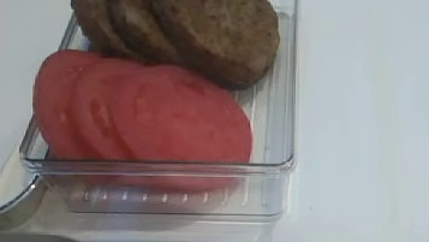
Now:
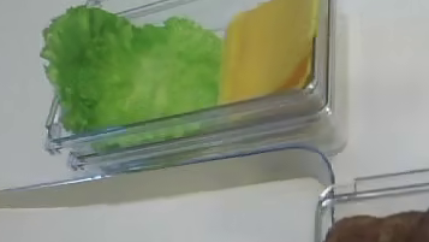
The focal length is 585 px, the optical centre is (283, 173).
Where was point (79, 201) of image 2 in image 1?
out of view
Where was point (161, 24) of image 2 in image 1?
out of view
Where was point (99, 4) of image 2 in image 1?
out of view
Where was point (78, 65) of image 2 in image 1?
out of view
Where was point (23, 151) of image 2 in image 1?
out of view
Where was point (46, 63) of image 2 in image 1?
out of view
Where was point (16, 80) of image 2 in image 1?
out of view
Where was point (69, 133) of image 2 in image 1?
out of view
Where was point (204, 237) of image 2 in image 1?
out of view
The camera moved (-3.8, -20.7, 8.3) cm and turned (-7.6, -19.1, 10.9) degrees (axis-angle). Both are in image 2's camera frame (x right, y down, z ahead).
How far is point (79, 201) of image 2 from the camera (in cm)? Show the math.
Match in image 1: out of view, so can't triangulate
Estimated depth: about 44.3 cm
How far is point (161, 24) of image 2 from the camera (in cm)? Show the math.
Match in image 1: out of view, so can't triangulate
Estimated depth: about 45.7 cm
